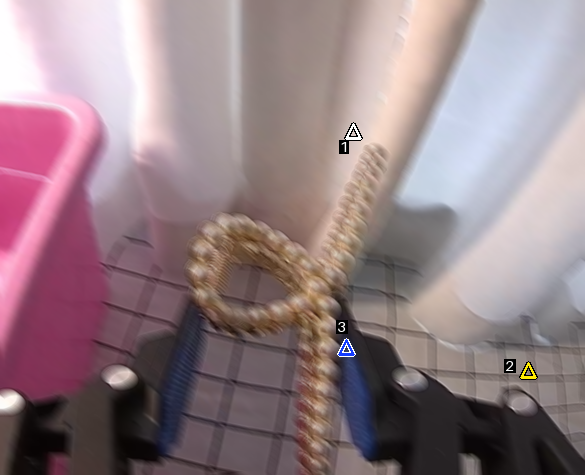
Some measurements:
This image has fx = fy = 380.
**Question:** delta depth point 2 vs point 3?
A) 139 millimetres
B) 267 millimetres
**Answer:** B) 267 millimetres

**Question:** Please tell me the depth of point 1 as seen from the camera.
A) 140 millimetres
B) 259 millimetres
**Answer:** B) 259 millimetres

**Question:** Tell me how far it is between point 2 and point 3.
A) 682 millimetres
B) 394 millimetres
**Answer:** B) 394 millimetres

